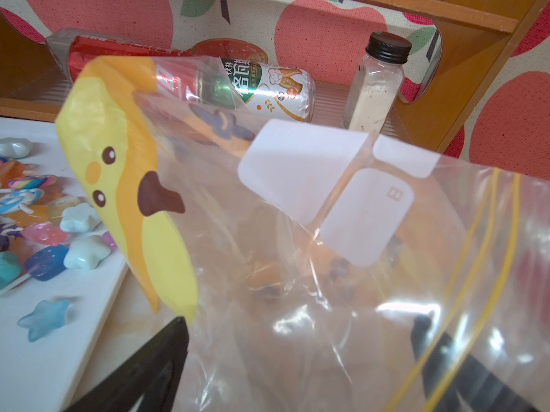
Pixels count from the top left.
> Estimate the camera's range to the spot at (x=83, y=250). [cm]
The camera is 17.2 cm from the spot at (x=83, y=250).
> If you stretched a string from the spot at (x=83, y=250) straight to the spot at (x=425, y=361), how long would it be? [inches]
Just about 8.2 in.
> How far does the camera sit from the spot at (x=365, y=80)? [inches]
Estimated at 9.1 in.
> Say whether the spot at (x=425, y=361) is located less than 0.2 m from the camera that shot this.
yes
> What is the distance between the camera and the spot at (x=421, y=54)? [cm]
37.7 cm.
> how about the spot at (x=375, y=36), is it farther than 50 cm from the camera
no
